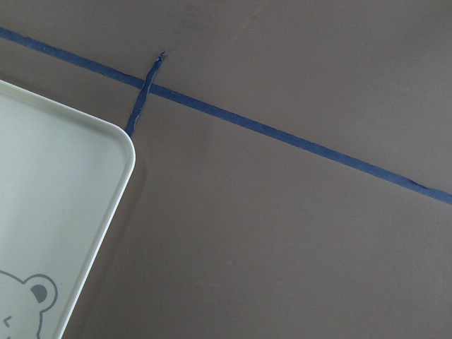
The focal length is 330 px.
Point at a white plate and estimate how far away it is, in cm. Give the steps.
Position in the image: (68, 160)
Edge pixels: (67, 106), (67, 321)
Span in pixels = 321 - 106 = 215 px
True span: about 20.1 cm
Distance = focal length * true span / span in pixels = 330 * 20.1 / 215 = 30.9 cm
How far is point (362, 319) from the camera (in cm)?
32.4
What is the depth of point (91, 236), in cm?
31.3
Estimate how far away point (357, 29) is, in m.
0.352
